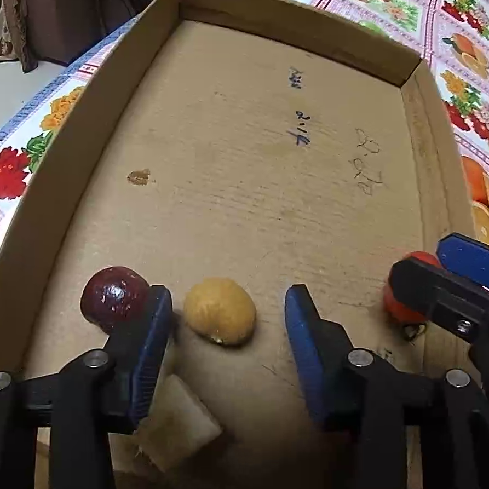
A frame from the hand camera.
If a printed copy of the photo were rotated by 180 degrees twice, where would the shallow cardboard box at 113,111 be, left or right? -> left
A mislabeled point sits on the yellow fruit at 220,311 although it was supposed to mark the dark red plum at 114,298. Is the mistake an offset to the left or right? -> right
Which way would a fan aimed from the yellow fruit at 220,311 at the dark red plum at 114,298 push the air, right or left as seen by the camera? -> left
